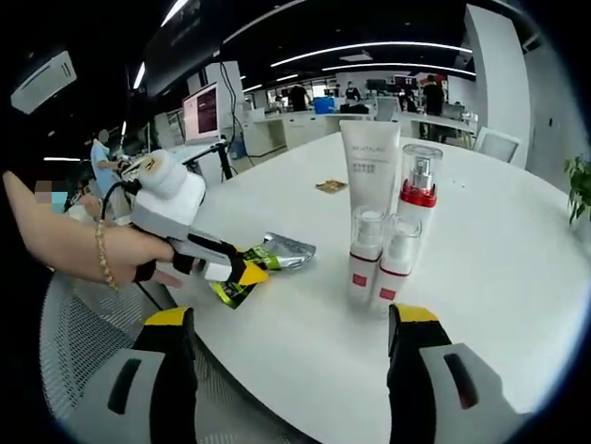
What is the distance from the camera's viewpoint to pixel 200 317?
8.89 inches

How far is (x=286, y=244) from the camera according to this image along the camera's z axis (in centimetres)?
30.1

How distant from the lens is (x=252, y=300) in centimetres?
24.5

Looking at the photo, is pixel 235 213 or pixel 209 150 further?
pixel 209 150

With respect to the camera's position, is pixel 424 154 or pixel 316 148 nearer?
pixel 424 154

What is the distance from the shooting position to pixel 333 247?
30.8 centimetres

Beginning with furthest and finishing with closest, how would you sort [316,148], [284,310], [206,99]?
[316,148]
[206,99]
[284,310]

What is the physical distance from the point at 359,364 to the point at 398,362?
117 mm

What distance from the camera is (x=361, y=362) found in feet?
0.510

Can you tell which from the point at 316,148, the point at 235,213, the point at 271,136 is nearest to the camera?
the point at 235,213

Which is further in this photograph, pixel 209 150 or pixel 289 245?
pixel 209 150

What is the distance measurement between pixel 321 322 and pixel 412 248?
13.3cm

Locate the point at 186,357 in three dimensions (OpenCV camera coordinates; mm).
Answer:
(-48, 61, 63)

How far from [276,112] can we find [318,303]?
14.538 ft

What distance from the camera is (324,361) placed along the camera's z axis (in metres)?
0.165

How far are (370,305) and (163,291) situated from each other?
0.320 meters

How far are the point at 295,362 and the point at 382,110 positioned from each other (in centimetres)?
248.5

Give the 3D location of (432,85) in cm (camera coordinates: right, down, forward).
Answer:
(277.9, -274.2, 254.9)

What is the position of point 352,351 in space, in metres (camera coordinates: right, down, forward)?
(0.060, 0.134, 0.168)

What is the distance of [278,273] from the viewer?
28.1cm

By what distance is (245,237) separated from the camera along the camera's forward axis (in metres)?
0.367

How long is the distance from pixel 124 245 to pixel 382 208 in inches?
10.30

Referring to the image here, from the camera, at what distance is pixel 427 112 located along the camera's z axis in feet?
9.418
